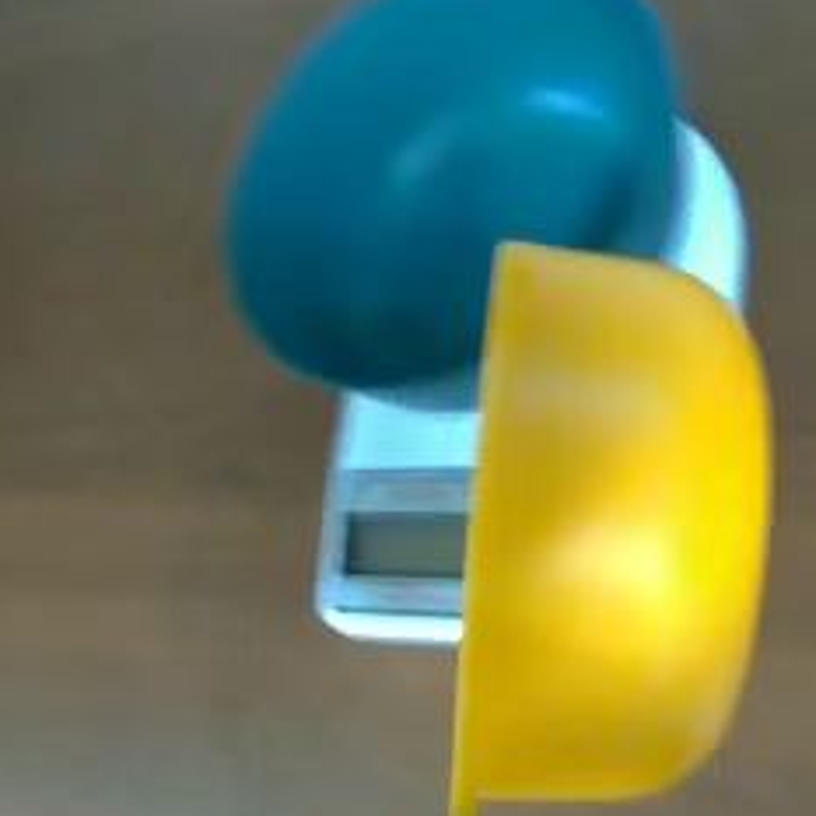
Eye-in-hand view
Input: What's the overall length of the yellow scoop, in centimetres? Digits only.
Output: 5
